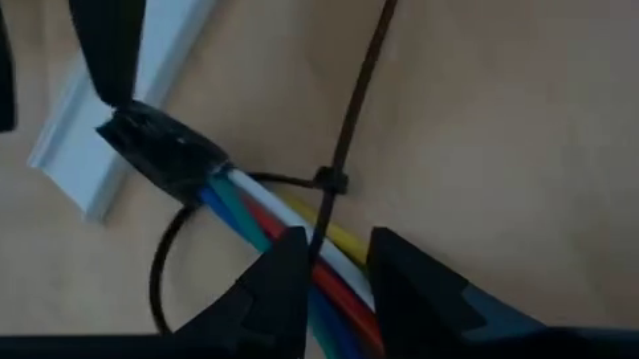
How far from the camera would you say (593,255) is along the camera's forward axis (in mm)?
104

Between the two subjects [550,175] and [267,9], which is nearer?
[550,175]

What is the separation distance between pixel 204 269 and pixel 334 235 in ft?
0.166

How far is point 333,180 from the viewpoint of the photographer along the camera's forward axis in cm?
12.7

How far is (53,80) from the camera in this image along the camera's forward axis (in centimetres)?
19.9

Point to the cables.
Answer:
(342, 296)

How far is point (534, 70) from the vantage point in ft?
0.380

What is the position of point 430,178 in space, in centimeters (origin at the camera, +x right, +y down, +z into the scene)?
(3.1, 0.0, 12.3)

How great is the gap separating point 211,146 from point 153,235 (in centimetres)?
5.0

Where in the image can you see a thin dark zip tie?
(324, 182)

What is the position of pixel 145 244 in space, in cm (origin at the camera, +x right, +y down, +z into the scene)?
(-6.5, 2.4, 15.6)

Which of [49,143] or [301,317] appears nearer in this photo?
[301,317]

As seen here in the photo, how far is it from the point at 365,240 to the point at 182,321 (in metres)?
0.070

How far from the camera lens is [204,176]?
0.125 m

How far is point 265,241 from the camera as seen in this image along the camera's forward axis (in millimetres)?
122

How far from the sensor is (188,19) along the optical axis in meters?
0.161

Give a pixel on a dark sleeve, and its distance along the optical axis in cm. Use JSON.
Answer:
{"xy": [161, 154], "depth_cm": 12.6}

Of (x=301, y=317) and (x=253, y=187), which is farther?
(x=253, y=187)

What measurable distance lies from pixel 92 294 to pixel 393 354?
0.128 meters

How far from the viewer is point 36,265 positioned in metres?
0.180
